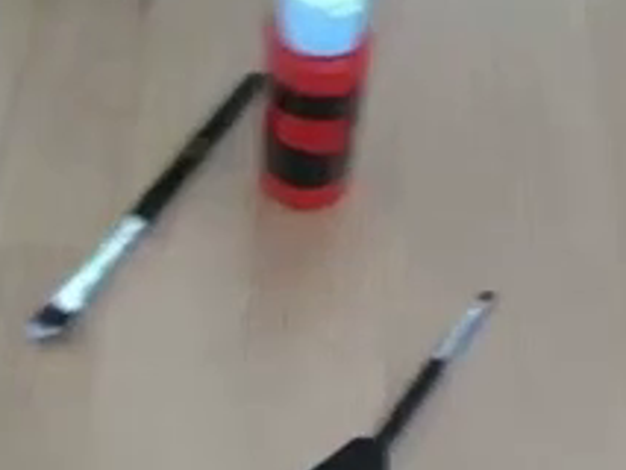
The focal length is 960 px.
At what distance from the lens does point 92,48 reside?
39.8 cm

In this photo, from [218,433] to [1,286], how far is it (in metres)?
0.089

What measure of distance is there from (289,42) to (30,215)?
117mm

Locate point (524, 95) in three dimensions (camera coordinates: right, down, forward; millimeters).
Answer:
(91, -59, 404)

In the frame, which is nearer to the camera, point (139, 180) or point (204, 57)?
point (139, 180)

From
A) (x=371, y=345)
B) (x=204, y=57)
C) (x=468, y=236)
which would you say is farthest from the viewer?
(x=204, y=57)

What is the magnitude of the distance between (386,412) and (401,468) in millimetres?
20

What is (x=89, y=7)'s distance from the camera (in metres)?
0.409

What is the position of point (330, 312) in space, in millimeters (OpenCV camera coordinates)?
(7, 28, 341)

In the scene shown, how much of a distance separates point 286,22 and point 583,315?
15.1 centimetres

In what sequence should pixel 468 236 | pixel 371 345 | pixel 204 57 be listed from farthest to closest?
pixel 204 57 → pixel 468 236 → pixel 371 345

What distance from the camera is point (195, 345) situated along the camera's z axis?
0.331 m

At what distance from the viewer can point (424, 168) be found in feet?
1.240

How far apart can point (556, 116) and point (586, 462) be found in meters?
0.154

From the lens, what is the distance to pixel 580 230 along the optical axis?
0.368 m

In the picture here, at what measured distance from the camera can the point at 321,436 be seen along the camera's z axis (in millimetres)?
315

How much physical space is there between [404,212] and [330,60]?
0.083 meters

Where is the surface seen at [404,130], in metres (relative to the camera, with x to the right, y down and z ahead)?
(0.038, -0.042, 0.388)

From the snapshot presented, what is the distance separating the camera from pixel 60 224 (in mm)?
353

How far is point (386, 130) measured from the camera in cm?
38.8

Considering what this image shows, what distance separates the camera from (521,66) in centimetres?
41.3

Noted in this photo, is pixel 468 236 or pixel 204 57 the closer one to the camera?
pixel 468 236
